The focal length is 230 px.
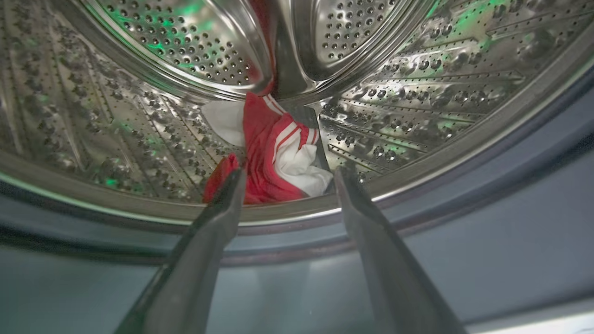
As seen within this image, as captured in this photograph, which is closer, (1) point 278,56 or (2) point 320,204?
(2) point 320,204

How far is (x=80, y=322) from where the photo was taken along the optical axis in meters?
0.106

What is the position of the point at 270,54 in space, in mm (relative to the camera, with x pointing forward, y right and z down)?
(397, -43, -187)

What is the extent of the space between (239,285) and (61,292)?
9.5 centimetres

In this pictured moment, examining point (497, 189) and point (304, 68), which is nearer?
point (497, 189)

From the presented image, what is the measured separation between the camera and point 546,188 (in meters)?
0.107

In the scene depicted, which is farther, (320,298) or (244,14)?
(244,14)

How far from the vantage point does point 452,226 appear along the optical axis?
5.35 inches

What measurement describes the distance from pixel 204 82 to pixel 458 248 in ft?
1.399

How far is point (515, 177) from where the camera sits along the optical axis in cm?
12.0

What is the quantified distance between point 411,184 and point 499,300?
7.9 cm

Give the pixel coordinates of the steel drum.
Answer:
[115, 116]

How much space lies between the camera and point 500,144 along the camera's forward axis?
0.130 meters

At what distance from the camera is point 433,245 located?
13.8 cm

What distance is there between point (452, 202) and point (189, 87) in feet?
1.323

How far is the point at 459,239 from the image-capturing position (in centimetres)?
13.1

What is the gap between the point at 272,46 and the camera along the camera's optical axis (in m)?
0.386

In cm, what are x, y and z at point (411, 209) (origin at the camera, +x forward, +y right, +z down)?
(15.5, 8.0, 3.3)
